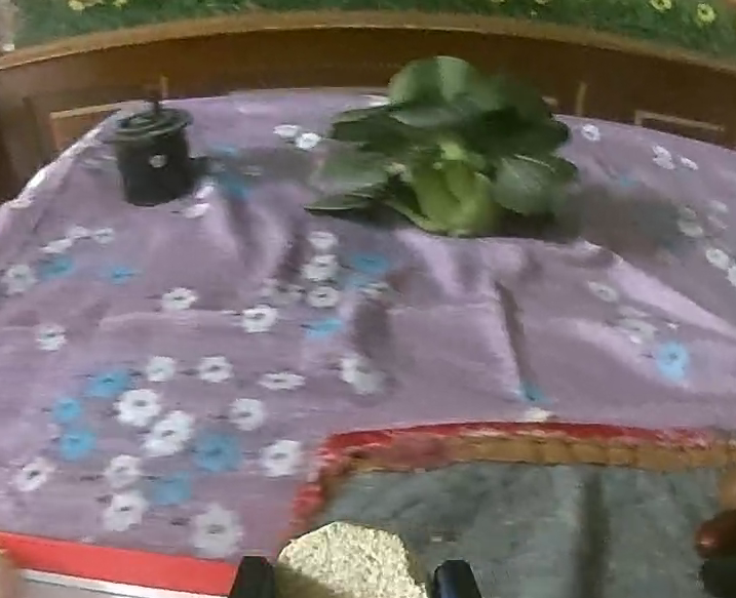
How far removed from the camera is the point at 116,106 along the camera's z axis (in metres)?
1.256

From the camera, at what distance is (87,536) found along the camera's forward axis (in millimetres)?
232

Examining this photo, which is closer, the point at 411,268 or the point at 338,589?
the point at 338,589

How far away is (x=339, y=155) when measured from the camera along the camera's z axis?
41.9cm

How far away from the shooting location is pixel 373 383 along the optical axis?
308mm

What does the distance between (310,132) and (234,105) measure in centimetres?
11.9

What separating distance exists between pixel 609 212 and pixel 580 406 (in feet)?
0.769

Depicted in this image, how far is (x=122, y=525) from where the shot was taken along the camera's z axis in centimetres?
23.8

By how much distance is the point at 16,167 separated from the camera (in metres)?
1.323

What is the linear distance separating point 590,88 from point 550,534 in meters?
1.240

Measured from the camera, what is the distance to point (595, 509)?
23.9 centimetres

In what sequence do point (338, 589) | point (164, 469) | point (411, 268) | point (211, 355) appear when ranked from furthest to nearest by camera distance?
point (411, 268) > point (211, 355) > point (164, 469) > point (338, 589)

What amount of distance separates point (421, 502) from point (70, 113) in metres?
1.321

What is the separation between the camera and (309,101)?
0.643 metres

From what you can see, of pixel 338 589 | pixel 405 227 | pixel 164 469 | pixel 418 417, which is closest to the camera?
pixel 338 589

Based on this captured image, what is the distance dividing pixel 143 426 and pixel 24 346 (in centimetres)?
11.3

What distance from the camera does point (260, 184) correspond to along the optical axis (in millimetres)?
493

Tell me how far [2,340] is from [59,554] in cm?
19.1

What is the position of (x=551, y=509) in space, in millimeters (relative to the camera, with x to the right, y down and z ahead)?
(76, 83, 239)

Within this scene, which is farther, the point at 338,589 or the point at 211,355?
the point at 211,355

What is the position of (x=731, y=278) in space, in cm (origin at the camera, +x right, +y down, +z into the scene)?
(26.4, -2.7, 41.0)

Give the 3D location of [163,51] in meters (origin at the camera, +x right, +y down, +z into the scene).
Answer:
(-0.408, -0.528, 1.194)

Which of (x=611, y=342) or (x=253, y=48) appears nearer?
(x=611, y=342)
